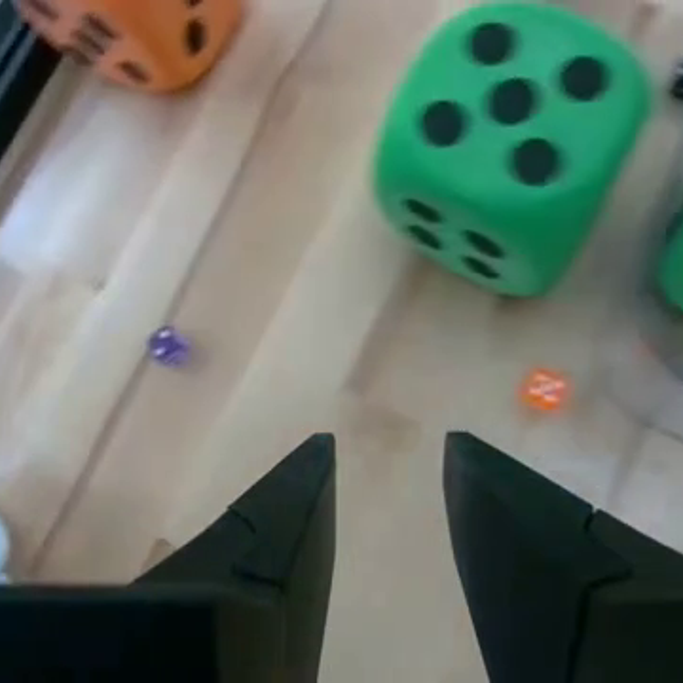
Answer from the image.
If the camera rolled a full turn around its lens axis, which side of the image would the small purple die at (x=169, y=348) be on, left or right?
left

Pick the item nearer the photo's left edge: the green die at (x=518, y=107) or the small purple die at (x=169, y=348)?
the small purple die

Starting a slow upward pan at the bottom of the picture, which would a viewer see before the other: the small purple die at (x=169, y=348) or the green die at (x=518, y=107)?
the small purple die

